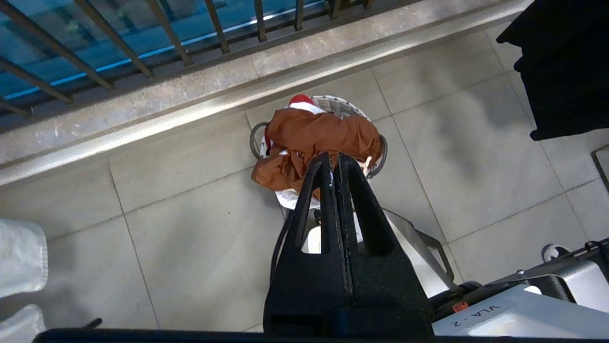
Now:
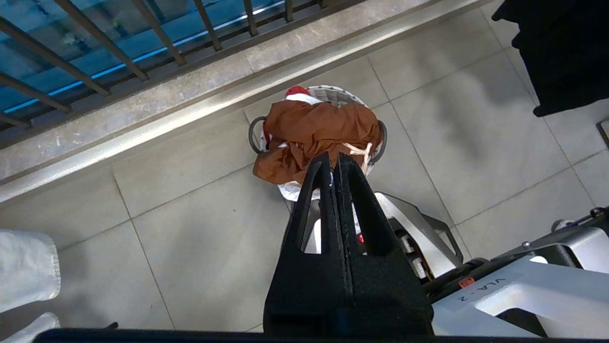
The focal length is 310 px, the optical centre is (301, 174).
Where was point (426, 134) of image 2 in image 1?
[424, 150]
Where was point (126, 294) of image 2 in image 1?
[112, 290]
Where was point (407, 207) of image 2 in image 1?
[402, 223]
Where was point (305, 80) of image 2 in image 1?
[309, 88]
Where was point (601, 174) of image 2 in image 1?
[592, 202]
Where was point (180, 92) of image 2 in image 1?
[184, 91]
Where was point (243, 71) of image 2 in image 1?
[248, 75]
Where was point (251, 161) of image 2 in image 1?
[250, 165]
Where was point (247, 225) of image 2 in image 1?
[240, 228]
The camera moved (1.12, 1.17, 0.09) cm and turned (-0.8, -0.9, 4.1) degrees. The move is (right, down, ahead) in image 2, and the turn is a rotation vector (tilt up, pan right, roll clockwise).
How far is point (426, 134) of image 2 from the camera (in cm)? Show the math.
Same point in image 1: (424, 150)
Lens distortion: small
Corrected for the turn = (424, 150) rotated by (0.8, 0.9, -4.1) degrees = (428, 136)
Shift in x = 428 − 426 = 2 px, too small to triangulate
Depth ≈ 136.3 cm
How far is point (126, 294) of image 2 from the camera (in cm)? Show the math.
Same point in image 1: (112, 290)
Lens distortion: small
Corrected for the turn = (112, 290) rotated by (0.8, 0.9, -4.1) degrees = (128, 297)
Shift in y = 297 − 294 = 3 px, too small to triangulate
Depth ≈ 128.6 cm
